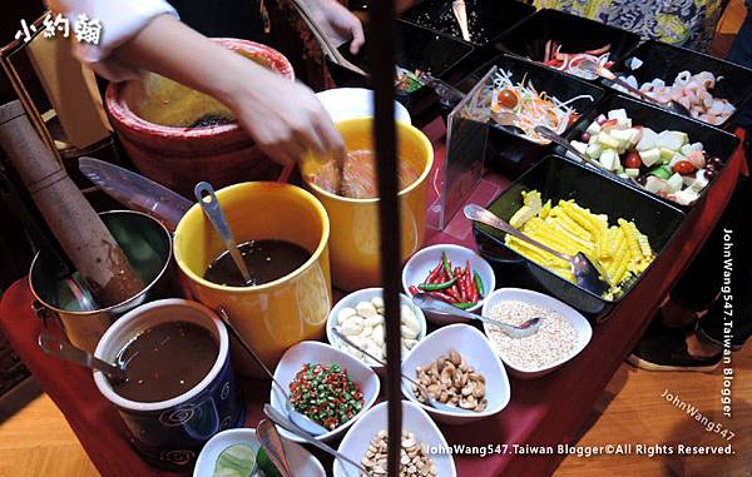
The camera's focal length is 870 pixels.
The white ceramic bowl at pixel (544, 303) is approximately twelve centimetres in width.
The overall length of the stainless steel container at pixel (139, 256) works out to sixteen centimetres.
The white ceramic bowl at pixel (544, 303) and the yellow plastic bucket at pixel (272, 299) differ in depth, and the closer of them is the yellow plastic bucket.
